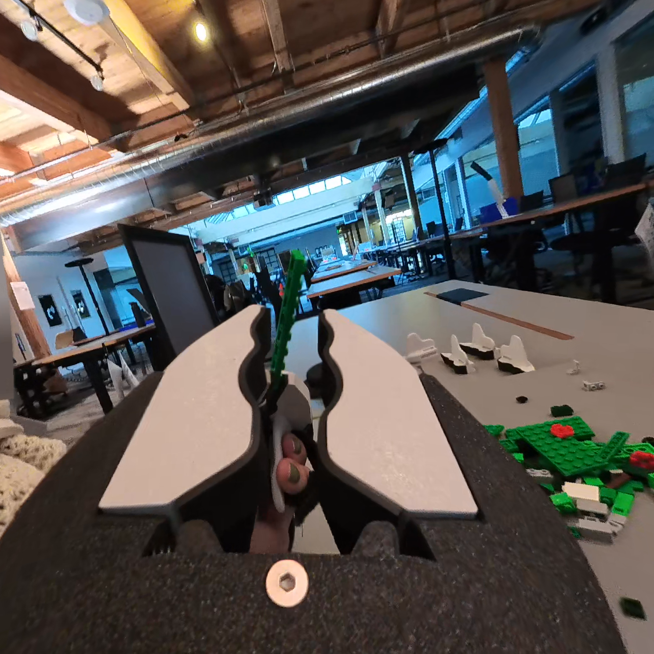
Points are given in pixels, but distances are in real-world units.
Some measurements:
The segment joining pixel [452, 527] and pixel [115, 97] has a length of 5.37 m.
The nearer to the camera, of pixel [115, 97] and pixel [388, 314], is pixel [388, 314].
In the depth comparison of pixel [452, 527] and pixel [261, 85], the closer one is pixel [452, 527].
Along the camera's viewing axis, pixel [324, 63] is 4.58 m out.
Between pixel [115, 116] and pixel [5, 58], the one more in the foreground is pixel [5, 58].
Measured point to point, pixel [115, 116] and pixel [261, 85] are 1.90 m apart.
